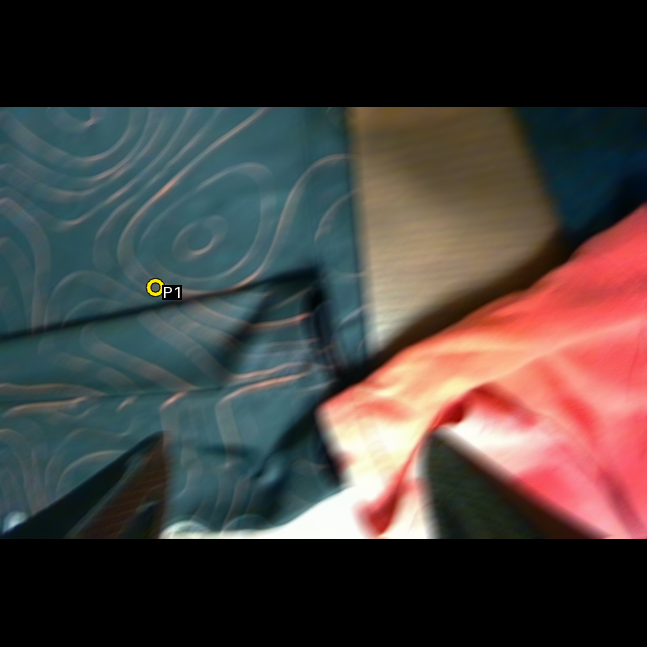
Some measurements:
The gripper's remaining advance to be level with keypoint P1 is 131mm.
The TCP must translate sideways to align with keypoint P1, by 77mm to the left.
